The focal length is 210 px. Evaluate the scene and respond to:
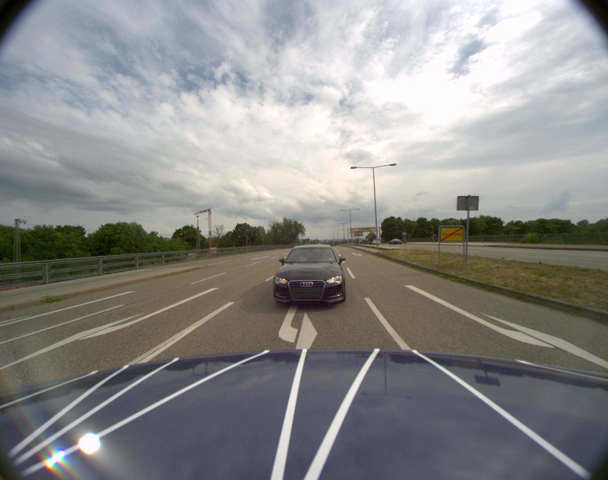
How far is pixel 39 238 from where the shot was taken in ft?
195

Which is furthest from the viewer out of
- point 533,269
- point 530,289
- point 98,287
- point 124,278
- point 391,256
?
point 391,256

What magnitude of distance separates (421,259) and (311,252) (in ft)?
29.7

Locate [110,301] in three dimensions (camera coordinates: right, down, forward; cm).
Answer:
(-645, 196, 707)

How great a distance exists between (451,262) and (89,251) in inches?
3461

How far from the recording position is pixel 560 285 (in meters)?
5.61

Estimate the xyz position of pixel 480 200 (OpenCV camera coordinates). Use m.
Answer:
(7.31, -1.75, 8.87)

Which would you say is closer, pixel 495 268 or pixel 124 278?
pixel 495 268

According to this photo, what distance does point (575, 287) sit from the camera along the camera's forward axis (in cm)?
528

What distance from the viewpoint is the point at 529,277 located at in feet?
21.4

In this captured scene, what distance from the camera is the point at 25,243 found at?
55.6 metres

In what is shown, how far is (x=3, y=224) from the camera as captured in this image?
218 feet

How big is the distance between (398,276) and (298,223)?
62.8 m

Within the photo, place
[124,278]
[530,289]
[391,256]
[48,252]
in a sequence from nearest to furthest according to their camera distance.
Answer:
1. [530,289]
2. [124,278]
3. [391,256]
4. [48,252]

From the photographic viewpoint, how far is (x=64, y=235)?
2527 inches

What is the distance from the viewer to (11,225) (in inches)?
2611

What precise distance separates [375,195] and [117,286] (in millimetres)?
25351

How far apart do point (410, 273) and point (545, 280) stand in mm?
4086

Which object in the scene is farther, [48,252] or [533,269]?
[48,252]

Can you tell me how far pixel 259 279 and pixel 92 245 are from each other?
8396cm

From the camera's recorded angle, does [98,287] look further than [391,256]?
No

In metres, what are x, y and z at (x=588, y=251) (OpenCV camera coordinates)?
(20.89, 0.65, 15.75)

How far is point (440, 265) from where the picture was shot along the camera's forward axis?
9.51 m
